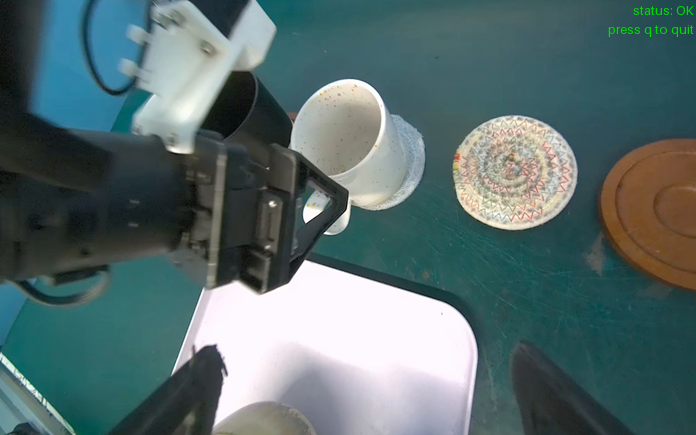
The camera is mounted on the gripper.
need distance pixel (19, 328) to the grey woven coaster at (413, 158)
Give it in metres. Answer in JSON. {"value_m": 0.687}
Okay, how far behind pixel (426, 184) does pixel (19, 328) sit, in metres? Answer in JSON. {"value_m": 0.224}
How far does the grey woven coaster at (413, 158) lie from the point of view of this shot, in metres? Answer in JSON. {"value_m": 0.319}
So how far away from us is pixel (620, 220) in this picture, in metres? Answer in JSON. {"value_m": 0.231}
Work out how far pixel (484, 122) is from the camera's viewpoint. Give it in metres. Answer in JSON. {"value_m": 0.304}
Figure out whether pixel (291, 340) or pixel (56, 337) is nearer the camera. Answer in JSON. {"value": "pixel (291, 340)"}
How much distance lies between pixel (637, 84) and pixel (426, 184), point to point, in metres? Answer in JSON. {"value_m": 0.205}
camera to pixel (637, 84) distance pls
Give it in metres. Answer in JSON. {"value_m": 0.255}
